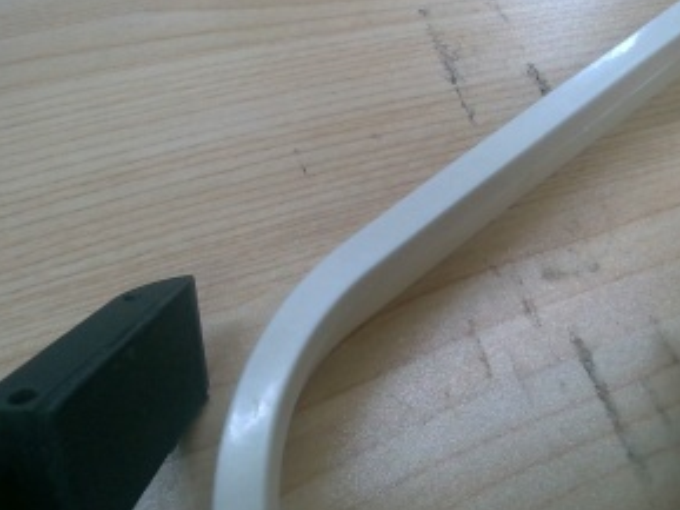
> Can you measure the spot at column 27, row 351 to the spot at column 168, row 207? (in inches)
1.6
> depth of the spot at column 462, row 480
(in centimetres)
8.7
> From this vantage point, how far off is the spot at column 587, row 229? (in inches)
4.2
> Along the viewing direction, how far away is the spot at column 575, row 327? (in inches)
3.8
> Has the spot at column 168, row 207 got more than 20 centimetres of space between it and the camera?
No
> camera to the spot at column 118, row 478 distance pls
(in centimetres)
6.6
